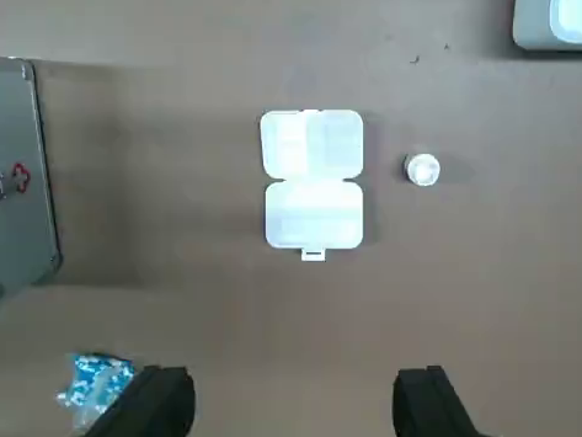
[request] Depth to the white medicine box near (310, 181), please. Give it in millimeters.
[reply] 533
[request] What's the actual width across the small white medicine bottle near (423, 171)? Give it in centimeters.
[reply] 3.8
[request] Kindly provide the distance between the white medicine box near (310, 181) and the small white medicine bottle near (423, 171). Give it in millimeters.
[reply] 126
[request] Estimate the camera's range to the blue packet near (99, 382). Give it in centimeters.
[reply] 60.8
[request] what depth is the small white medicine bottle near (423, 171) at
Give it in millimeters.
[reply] 484
